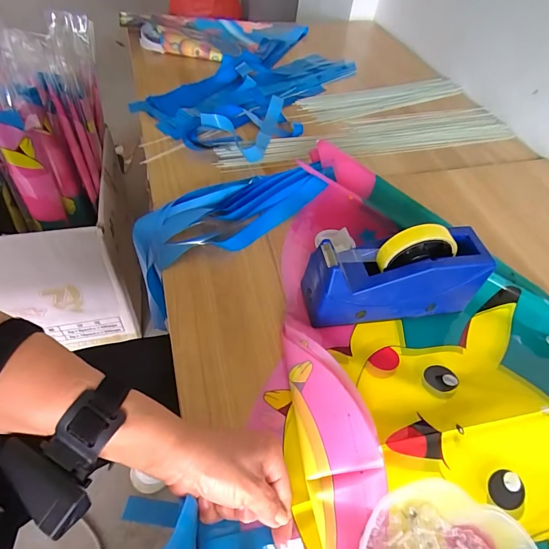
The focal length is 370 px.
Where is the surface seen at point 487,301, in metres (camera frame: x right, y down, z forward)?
(0.284, 0.036, 0.494)

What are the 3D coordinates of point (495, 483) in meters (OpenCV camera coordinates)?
(0.209, 0.199, 0.352)

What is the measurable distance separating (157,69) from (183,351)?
3.062 ft

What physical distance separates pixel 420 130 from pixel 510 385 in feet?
1.886

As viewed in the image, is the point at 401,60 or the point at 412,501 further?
the point at 401,60

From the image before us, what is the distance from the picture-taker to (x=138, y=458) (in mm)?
272

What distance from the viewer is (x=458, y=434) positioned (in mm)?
363

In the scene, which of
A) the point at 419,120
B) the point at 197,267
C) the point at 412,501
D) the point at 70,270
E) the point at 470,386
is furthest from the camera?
the point at 419,120

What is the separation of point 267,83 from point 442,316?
658mm

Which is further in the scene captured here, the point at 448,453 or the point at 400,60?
the point at 400,60

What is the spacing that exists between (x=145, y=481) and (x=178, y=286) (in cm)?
51.3

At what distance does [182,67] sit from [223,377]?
89.9cm

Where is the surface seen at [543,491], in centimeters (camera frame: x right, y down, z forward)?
(25.7, 20.7, 35.3)

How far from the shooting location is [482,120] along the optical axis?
835 millimetres

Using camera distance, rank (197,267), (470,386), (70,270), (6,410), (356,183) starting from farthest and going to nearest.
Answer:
(70,270)
(356,183)
(197,267)
(470,386)
(6,410)

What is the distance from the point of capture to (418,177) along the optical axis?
70.1 cm

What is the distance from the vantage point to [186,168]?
66.2cm

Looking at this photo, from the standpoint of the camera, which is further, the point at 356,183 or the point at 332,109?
the point at 332,109

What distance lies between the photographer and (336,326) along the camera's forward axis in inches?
17.63

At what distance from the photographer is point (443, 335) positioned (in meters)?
0.490

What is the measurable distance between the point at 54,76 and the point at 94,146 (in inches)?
5.13

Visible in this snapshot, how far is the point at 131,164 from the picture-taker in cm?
104.6

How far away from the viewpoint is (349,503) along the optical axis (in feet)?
1.042
